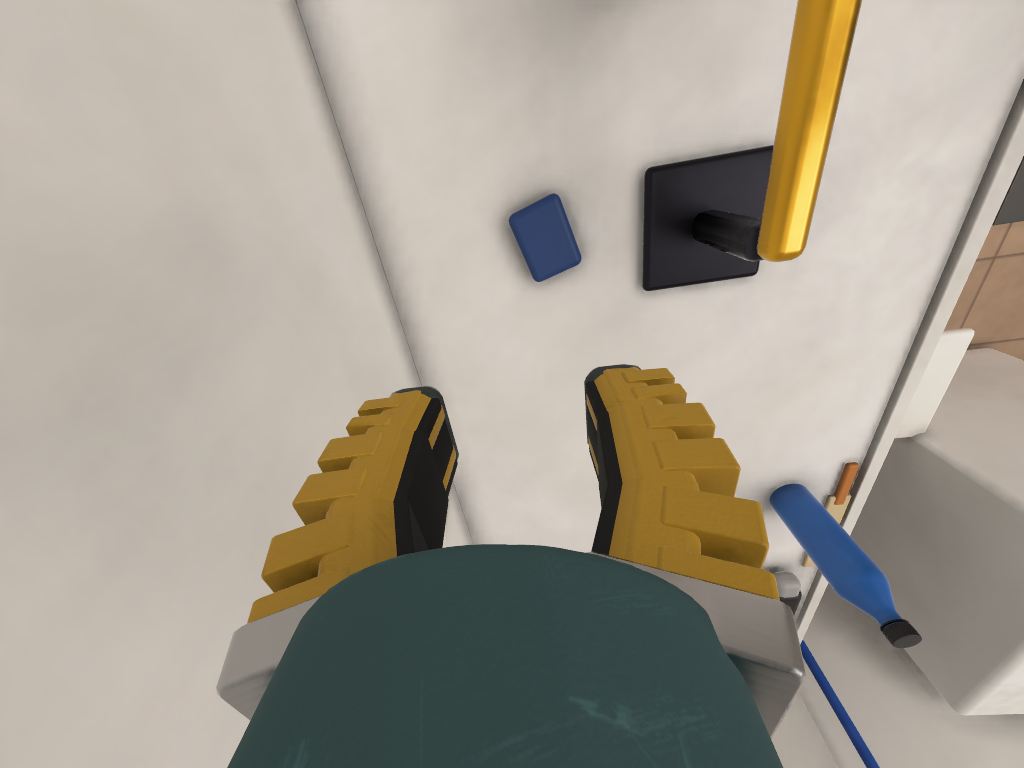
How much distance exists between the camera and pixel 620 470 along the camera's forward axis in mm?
78

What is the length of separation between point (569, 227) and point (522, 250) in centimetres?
5.6

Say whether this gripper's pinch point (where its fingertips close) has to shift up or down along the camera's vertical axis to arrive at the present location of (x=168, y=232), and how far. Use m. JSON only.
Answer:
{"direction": "up", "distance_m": 0.093}

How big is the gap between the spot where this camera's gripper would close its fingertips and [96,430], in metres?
0.170

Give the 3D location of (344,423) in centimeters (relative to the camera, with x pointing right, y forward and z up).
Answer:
(-14.7, 31.9, -3.5)

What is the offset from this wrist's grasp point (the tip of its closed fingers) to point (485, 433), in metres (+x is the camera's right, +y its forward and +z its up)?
(-0.042, 0.443, -0.060)

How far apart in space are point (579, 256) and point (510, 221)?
0.085 m

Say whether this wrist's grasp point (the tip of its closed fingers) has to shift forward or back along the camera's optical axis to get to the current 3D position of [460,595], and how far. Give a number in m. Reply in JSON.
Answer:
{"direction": "back", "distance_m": 0.078}

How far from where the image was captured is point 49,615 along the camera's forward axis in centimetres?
12.7

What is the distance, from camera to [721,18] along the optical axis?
1.057 feet

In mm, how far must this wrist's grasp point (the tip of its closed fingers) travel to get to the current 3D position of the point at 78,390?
173

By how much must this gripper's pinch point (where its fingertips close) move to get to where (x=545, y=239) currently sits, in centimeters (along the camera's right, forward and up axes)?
(3.5, 28.0, 17.4)

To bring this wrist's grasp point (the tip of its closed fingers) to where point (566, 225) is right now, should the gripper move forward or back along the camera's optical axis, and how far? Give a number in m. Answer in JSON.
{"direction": "forward", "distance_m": 0.273}

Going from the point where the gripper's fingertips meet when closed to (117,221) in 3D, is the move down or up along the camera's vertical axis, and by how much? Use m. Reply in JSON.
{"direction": "up", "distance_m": 0.089}

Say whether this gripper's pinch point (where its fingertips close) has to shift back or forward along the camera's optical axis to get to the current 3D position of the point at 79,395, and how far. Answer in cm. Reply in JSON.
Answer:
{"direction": "forward", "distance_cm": 2.5}

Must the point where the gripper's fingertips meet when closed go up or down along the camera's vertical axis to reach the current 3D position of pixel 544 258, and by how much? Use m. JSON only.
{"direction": "up", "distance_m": 0.156}

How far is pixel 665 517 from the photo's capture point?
0.063 meters

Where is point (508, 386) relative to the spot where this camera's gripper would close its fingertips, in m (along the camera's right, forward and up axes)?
(-0.007, 0.400, 0.013)

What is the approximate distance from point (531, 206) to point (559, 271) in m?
0.075

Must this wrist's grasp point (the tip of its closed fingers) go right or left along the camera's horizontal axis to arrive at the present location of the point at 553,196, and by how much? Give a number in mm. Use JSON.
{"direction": "right", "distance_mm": 41}
